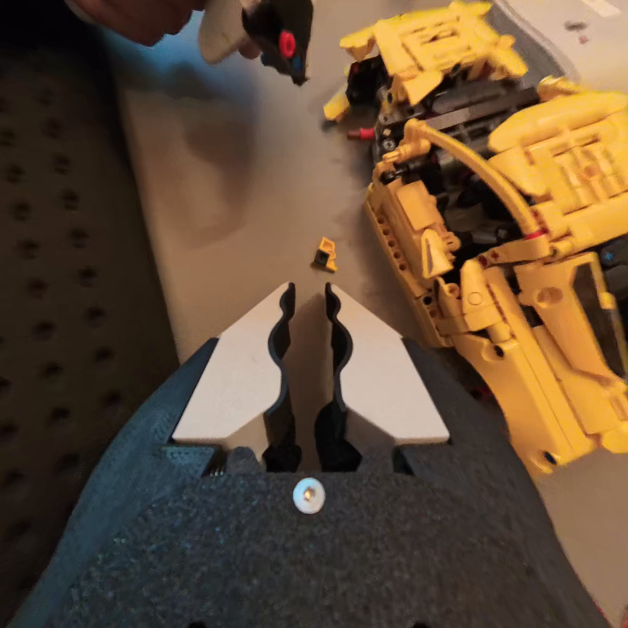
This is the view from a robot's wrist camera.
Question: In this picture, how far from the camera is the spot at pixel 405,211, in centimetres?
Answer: 13.1 cm

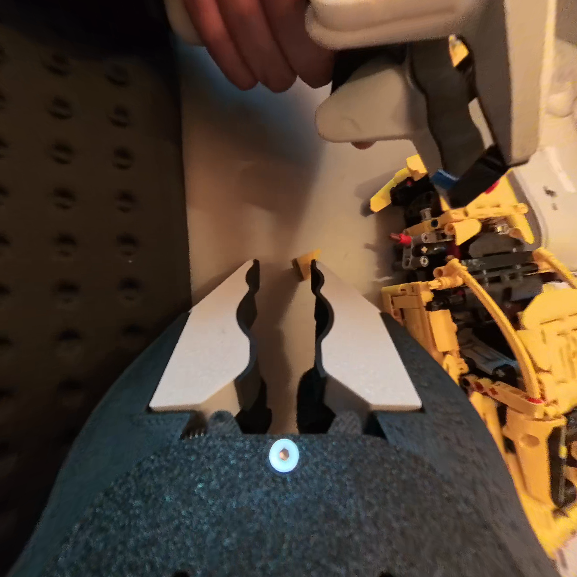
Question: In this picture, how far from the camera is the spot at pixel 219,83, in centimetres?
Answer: 15.7 cm

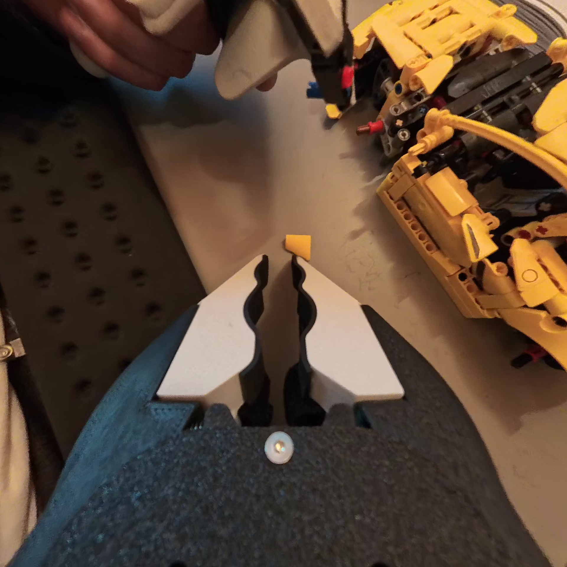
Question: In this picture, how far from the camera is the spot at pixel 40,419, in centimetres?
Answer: 15.8 cm

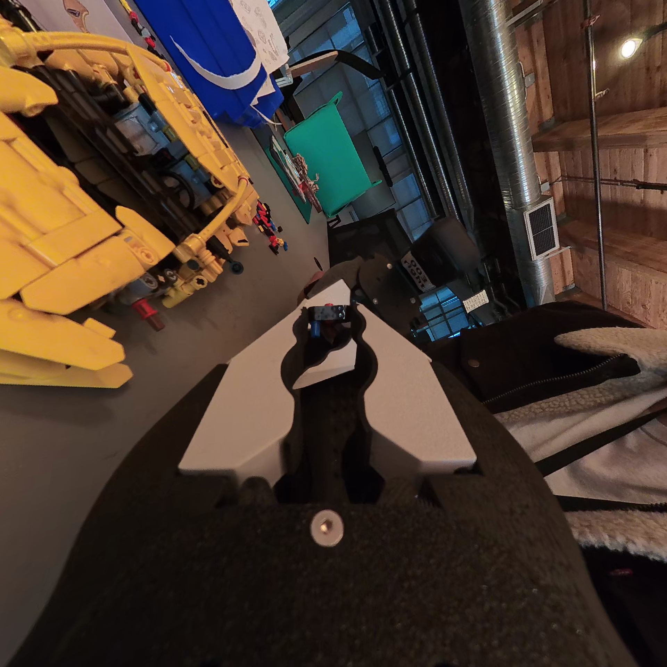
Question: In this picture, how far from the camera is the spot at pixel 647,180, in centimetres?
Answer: 273.3 cm

